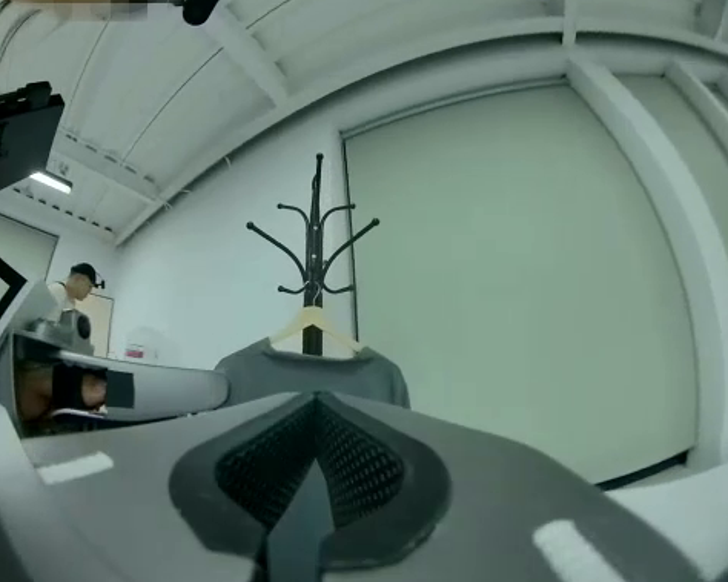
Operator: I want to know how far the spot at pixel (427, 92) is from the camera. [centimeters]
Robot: Roughly 113.4 centimetres.
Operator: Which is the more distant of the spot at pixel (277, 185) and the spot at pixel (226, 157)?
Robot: The spot at pixel (226, 157).
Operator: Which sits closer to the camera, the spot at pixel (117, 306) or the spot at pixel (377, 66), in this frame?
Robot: The spot at pixel (377, 66) is in front.
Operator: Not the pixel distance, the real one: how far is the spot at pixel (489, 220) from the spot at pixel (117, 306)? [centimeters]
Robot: 418.6 centimetres
